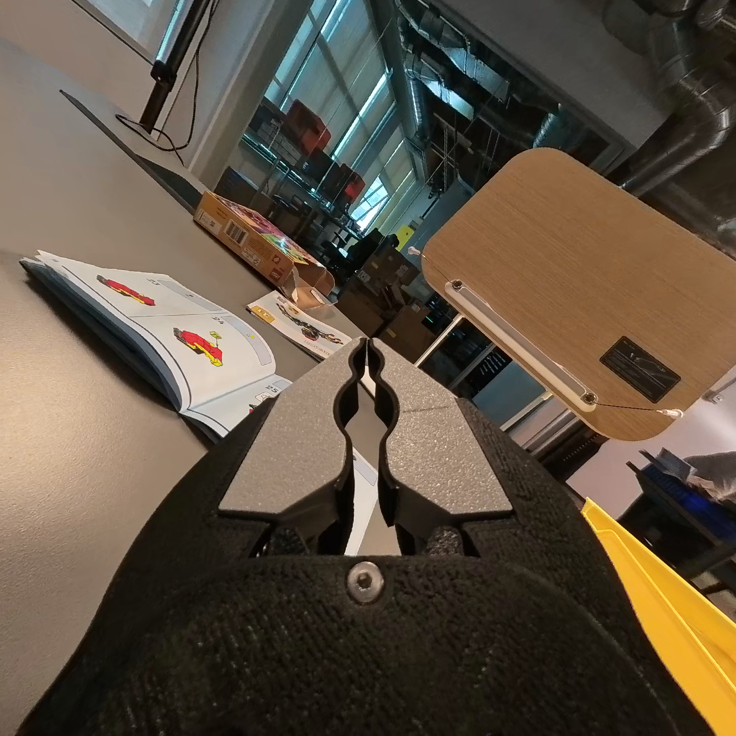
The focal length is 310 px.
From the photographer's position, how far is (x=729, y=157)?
7.692 feet

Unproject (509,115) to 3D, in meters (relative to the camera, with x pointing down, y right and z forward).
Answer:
(-2.914, 1.638, 3.570)

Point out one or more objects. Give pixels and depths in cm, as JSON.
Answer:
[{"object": "rounded wood-grain panel", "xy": [577, 278], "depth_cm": 36.6}, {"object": "open paper booklet", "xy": [159, 330], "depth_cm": 18.9}, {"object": "folded leaflet", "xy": [303, 326], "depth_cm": 39.7}, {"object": "open cardboard box", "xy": [255, 239], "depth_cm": 42.6}]

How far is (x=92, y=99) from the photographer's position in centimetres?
54.9

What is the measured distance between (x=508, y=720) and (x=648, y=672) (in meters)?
0.024

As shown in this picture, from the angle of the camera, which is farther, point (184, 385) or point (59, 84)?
point (59, 84)

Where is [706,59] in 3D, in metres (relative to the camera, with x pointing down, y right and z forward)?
(-1.793, 1.970, 1.796)

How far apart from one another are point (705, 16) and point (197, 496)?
3054 millimetres

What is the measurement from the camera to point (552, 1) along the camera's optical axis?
2069 mm

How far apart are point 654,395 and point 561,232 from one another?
214mm

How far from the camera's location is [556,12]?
6.807 feet

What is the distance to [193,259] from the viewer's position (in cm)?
34.3

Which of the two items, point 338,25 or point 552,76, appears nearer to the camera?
point 552,76

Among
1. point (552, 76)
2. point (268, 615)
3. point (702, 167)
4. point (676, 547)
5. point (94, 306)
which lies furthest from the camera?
point (702, 167)

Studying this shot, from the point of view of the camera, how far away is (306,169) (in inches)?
154.33

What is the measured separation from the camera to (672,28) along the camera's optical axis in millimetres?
1769

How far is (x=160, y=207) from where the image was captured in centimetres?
39.2

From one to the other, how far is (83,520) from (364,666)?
13.2 centimetres
